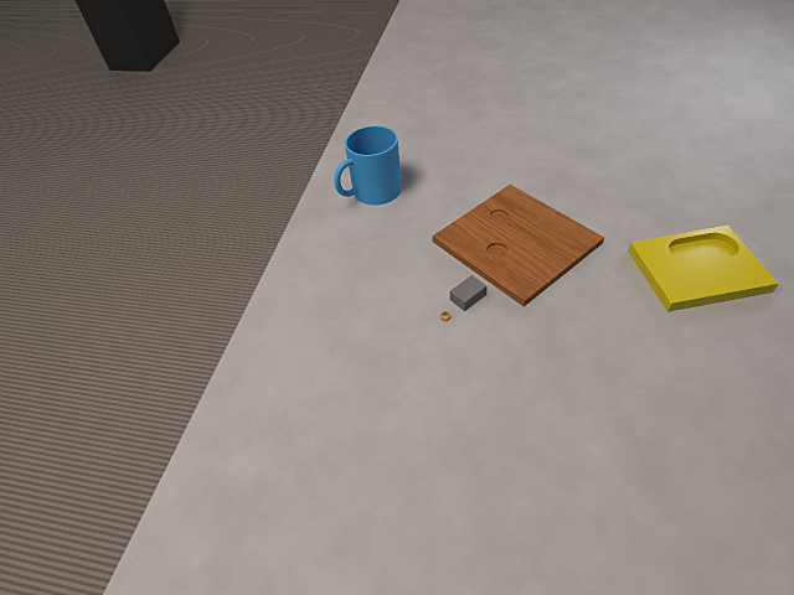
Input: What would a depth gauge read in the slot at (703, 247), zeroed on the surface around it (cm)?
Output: 1.2 cm
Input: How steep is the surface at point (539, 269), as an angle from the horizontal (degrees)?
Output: 0 deg
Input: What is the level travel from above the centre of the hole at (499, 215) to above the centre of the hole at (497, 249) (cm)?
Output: 7.4 cm
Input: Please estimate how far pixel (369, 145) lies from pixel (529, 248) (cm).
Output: 31.5 cm
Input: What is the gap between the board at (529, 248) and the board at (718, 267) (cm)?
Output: 3.5 cm
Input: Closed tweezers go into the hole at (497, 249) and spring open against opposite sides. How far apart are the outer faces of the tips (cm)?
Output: 3.0 cm
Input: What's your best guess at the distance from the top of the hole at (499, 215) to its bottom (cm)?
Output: 0.3 cm
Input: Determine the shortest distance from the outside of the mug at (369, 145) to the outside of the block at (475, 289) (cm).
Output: 22.1 cm
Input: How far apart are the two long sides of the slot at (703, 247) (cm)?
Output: 4.8 cm
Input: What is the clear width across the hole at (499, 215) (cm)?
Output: 2.8 cm
